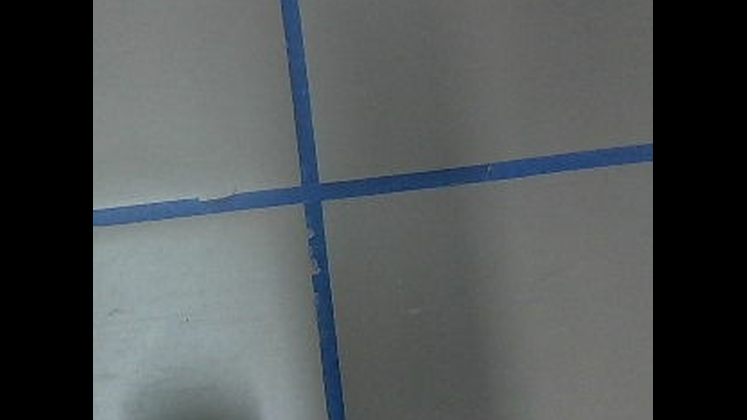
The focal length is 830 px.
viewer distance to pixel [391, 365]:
48cm
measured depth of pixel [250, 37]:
45cm
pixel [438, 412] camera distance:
49cm
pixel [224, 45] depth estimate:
45cm
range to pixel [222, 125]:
46cm
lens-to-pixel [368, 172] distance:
47cm
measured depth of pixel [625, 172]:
49cm
